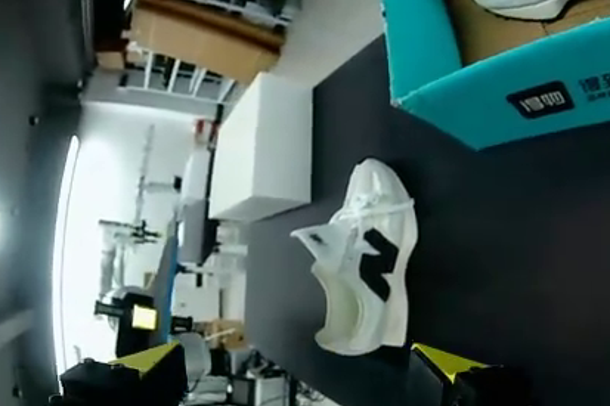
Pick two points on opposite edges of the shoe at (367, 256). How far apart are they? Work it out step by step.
Real size ~ 14.8 cm
Opposite edges: (312, 269), (414, 245)
Size in the image = sqrt((414 - 312)**2 + (269 - 245)**2) = 105 px
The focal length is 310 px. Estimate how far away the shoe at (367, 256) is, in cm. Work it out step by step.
Depth = focal length * real size / size in the image = 310 * 14.8 / 105 = 43.7 cm
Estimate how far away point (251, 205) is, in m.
0.725
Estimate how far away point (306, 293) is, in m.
0.675
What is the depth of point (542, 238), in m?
0.257
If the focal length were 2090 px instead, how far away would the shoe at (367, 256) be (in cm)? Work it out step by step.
Depth = focal length * real size / size in the image = 2090 * 14.8 / 105 = 294.6 cm
